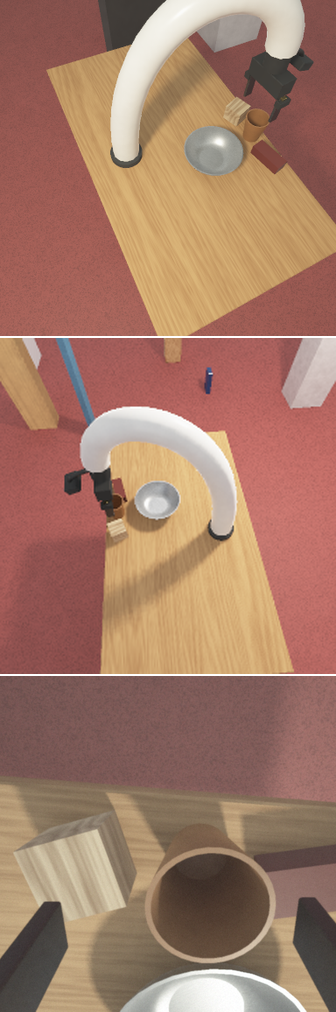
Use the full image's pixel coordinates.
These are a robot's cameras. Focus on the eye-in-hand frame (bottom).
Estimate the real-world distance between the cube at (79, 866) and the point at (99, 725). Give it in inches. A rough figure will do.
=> 34
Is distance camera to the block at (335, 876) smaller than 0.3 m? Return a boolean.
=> true
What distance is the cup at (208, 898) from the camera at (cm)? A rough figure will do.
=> 22
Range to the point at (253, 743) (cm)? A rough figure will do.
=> 94
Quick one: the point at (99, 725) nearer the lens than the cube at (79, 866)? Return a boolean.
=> false
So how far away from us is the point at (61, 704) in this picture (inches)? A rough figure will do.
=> 37
